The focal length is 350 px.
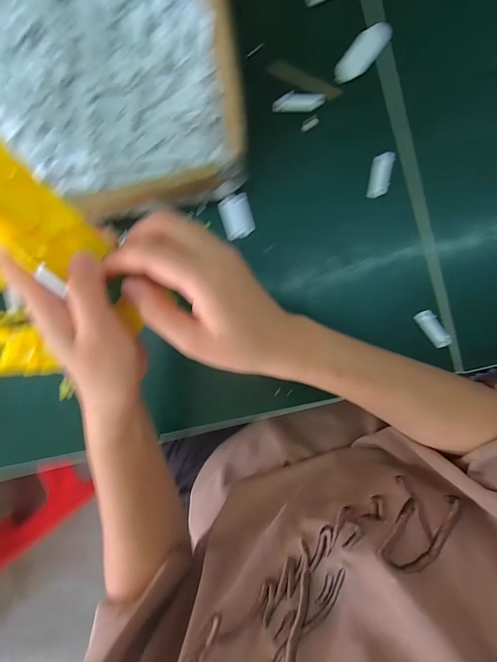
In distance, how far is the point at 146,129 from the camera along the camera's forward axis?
293mm

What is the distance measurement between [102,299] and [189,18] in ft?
0.82

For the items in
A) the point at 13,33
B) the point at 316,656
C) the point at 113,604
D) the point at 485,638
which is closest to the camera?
the point at 485,638

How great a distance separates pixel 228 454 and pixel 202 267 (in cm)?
29.3

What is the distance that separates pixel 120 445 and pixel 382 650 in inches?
7.46

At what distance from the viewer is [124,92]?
28.6 centimetres

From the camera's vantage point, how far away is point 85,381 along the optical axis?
0.22 meters

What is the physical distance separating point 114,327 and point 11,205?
0.284 ft

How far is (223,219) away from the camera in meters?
0.33

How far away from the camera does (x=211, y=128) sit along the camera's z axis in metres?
0.30

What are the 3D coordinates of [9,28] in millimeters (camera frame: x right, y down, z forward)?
(-180, -228, 255)

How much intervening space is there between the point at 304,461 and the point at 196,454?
167mm

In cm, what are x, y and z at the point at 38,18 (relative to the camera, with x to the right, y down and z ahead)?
(-16.0, -23.8, 25.8)

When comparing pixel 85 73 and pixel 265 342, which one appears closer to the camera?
pixel 265 342

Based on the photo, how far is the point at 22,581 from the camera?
4.366ft

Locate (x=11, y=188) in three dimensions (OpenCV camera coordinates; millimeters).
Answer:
(-129, -77, 187)

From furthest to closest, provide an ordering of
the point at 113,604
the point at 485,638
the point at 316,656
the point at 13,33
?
the point at 113,604, the point at 13,33, the point at 316,656, the point at 485,638

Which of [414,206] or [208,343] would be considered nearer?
[208,343]

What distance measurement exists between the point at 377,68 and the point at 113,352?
13.30 inches

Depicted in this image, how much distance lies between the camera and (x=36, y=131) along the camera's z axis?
0.27 m

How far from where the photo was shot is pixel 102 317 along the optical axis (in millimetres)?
206

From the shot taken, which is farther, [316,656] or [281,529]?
[281,529]

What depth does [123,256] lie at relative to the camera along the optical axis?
0.656 ft
